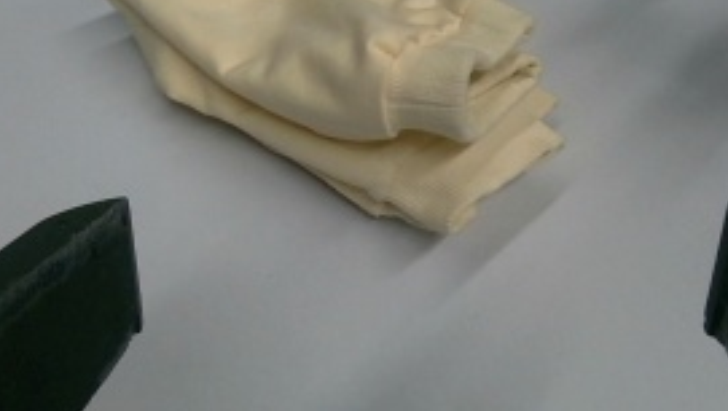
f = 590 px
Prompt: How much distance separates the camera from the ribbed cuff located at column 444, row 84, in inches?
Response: 7.8in

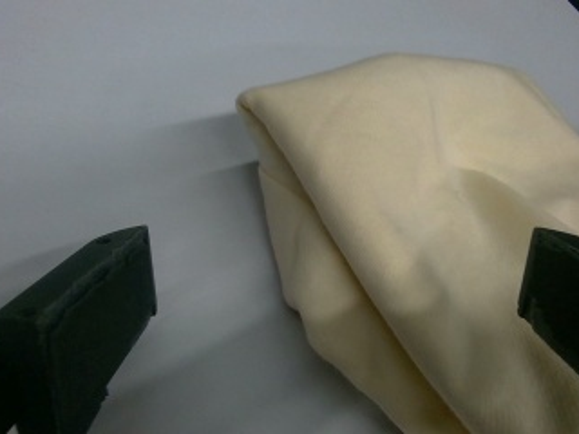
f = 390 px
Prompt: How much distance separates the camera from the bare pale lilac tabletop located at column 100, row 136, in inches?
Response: 5.2in

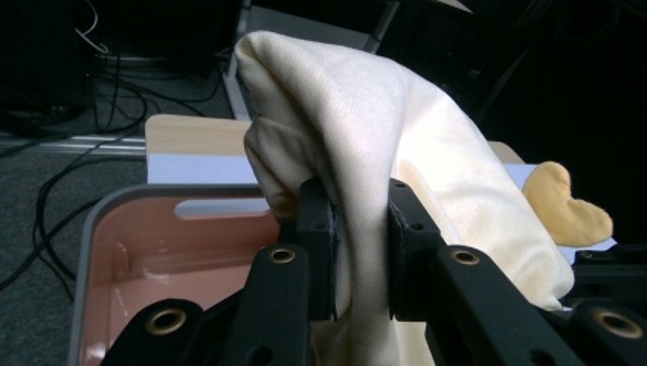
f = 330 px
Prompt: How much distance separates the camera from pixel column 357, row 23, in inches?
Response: 69.5in

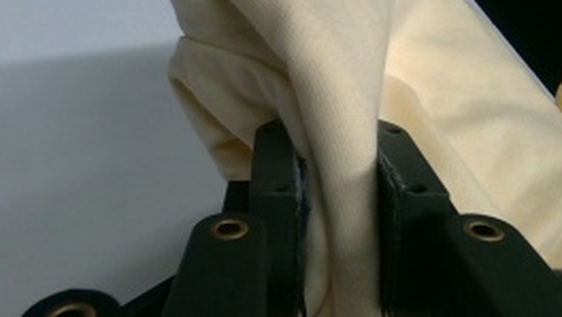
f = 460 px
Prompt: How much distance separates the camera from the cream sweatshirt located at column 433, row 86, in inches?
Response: 6.4in

